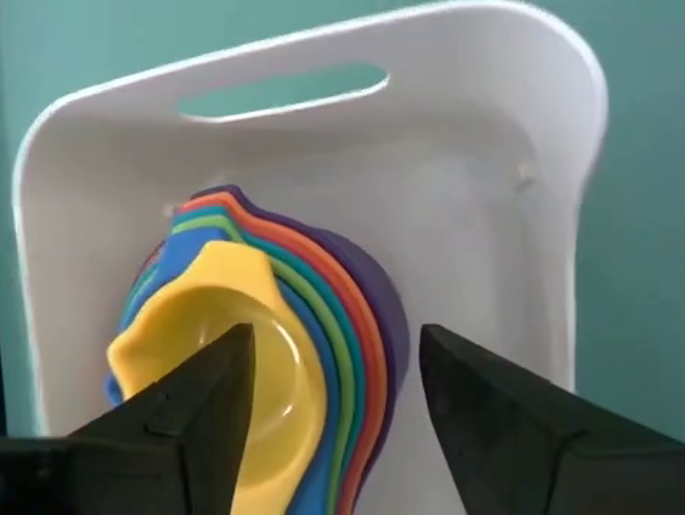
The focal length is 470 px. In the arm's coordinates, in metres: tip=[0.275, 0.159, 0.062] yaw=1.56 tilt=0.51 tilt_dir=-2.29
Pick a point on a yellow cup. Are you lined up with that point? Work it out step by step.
Yellow cup: at (280, 357)
Going straight down, the gripper lands at: (339, 343)
Gap right in the image ≈ -0.016 m
Gap up in the image ≈ -0.004 m
Image right, in the arm's axes = (cos(yaw), sin(yaw)) = (cos(1.56), sin(1.56)) = (0.011, 1.000)
Image up, in the arm's axes = (-sin(yaw), cos(yaw)) = (-1.000, 0.011)
Move = gap right * image right + gap up * image up = -0.016 * (0.011, 1.000) + (-0.004) * (-1.000, 0.011) = (0.004, -0.016) m
New position = tip + move = (0.275, 0.159) + (0.004, -0.016) = (0.279, 0.143) m
Distance to move = sqrt(0.004^2 + (-0.016)^2) = 0.016 m
Lined up (within 0.02 m)? 0.016 < 0.02, so yes
